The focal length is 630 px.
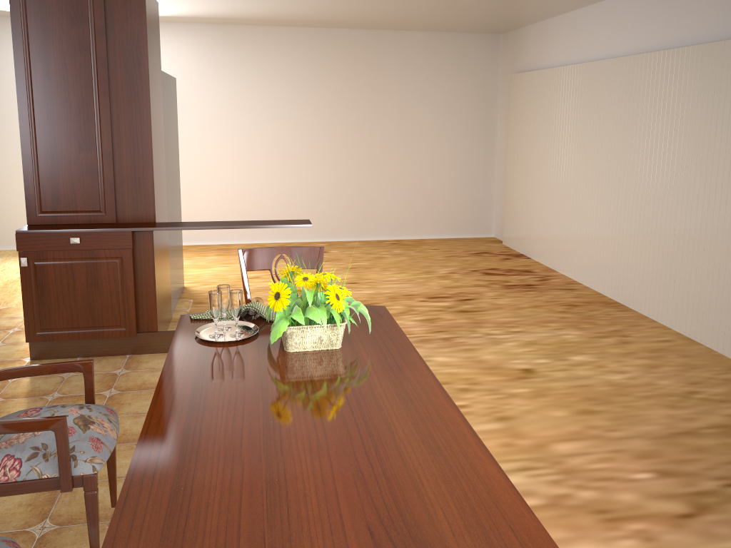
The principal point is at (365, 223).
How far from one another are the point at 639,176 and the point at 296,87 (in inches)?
154

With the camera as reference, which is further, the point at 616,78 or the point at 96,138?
the point at 616,78

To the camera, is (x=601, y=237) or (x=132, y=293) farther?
(x=601, y=237)

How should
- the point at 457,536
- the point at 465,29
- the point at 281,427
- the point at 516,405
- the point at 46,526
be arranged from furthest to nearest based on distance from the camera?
1. the point at 465,29
2. the point at 516,405
3. the point at 46,526
4. the point at 281,427
5. the point at 457,536

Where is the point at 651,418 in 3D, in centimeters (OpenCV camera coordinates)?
(141, 97, 312)

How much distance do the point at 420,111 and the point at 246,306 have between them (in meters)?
5.65

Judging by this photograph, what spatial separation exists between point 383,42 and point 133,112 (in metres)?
4.11

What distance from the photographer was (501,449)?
9.25ft

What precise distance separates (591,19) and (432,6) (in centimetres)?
140

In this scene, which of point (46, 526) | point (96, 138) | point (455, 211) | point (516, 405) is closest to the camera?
point (46, 526)

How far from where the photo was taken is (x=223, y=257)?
21.7 ft

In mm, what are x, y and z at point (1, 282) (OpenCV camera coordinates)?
(-3197, 515, 5536)

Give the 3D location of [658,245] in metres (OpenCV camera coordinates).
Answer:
(2.13, 0.16, 4.59)

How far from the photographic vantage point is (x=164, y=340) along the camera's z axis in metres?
3.88

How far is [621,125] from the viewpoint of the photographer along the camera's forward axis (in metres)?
5.02

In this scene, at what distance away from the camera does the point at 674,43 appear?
4478 millimetres

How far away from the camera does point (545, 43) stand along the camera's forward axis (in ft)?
21.1

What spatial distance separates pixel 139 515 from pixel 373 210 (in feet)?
21.4

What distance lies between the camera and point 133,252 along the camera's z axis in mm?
3773

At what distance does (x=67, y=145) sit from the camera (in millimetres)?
3703

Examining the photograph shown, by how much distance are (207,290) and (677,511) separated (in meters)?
3.93

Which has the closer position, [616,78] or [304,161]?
[616,78]

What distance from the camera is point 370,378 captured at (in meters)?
1.70
